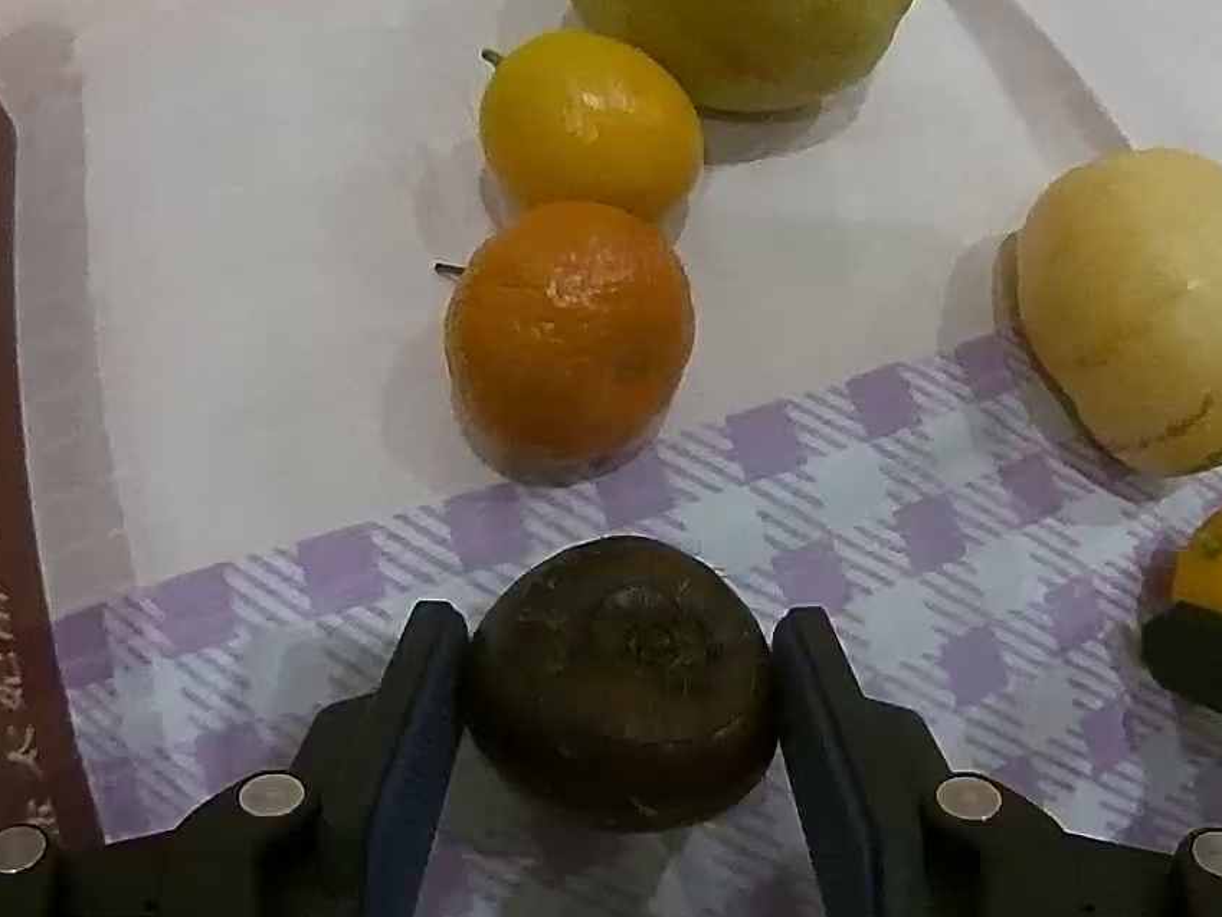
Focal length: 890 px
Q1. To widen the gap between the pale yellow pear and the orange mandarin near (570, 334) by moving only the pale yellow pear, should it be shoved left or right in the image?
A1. right

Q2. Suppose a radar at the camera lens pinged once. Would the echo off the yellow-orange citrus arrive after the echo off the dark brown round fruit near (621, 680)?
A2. yes

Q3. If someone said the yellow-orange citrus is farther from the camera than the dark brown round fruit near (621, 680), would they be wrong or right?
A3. right

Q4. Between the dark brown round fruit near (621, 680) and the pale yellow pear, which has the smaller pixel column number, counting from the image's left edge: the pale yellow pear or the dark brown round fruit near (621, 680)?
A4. the dark brown round fruit

